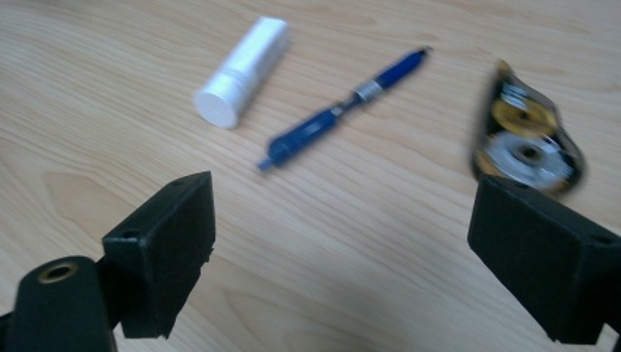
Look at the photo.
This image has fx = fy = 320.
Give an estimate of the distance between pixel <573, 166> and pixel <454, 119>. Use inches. 2.5
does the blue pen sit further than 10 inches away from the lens No.
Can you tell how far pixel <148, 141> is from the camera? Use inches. 7.4
